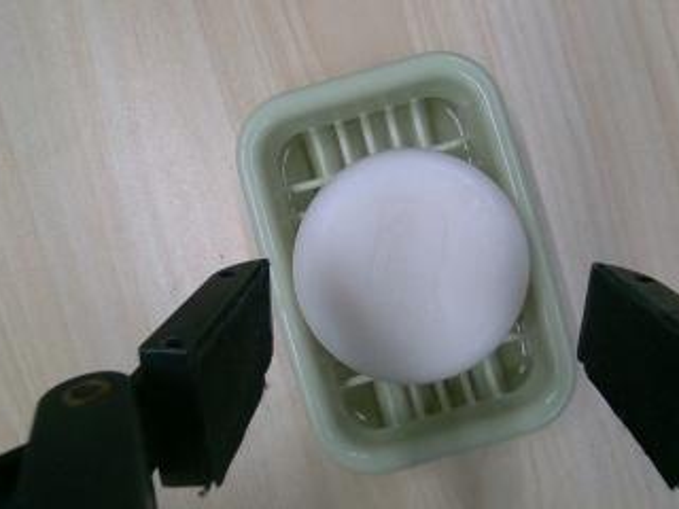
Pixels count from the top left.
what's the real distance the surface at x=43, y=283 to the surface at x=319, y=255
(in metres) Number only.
0.125
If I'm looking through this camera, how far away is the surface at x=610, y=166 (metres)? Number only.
0.167
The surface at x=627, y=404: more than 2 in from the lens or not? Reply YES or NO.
YES
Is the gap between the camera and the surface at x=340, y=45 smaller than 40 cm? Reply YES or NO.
YES
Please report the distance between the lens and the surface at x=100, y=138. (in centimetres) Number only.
18.4
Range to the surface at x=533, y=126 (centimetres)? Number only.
17.0
